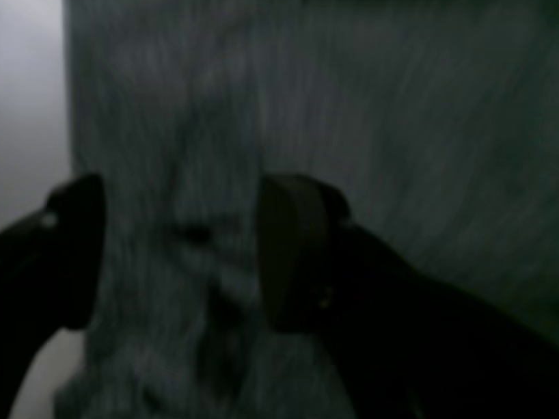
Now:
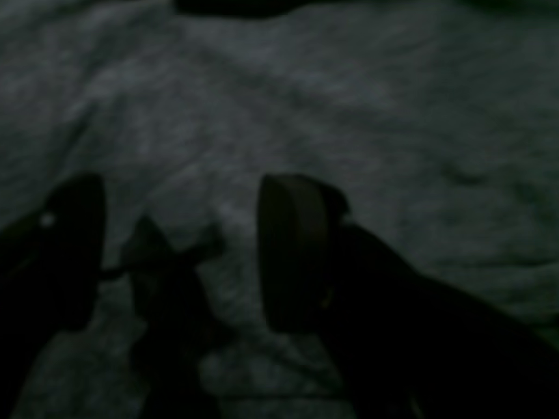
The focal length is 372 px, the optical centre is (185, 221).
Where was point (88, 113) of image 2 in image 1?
[216, 93]
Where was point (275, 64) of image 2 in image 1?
[377, 62]
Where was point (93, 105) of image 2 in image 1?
[220, 87]
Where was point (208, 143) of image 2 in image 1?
[314, 125]
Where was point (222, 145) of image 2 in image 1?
[325, 129]
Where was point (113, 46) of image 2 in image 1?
[240, 37]
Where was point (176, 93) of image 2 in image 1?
[291, 82]
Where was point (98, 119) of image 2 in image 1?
[224, 99]
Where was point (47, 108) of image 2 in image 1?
[182, 86]
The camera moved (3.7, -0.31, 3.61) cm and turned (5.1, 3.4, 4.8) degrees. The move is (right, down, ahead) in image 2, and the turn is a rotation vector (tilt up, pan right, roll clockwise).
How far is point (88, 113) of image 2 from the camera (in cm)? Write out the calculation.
Same point in image 1: (216, 93)
Lens distortion: small
Without the rotation = (216, 93) rotated by (-5.1, -3.4, -4.8) degrees = (184, 128)
Disparity in x = 184 - 88 = 96 px
Pixels from centre = 184 - 185 = -1 px
Depth = (focal length * move right - pixels from centre * move ahead) / disparity = (372 * 3.7 - (-1) * 3.61) / 96 = (1376.4 - (-3.61)) / 96 = 1380.01 / 96 = 14.4 cm
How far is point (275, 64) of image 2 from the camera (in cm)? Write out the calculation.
Same point in image 1: (377, 62)
Lens distortion: small
Without the rotation = (377, 62) rotated by (-5.1, -3.4, -4.8) degrees = (332, 90)
Disparity in x = 332 - 275 = 57 px
Pixels from centre = 332 - 185 = 147 px
Depth = (focal length * move right - pixels from centre * move ahead) / disparity = (372 * 3.7 - 147 * 3.61) / 57 = (1376.4 - 530.67) / 57 = 845.73 / 57 = 14.8 cm
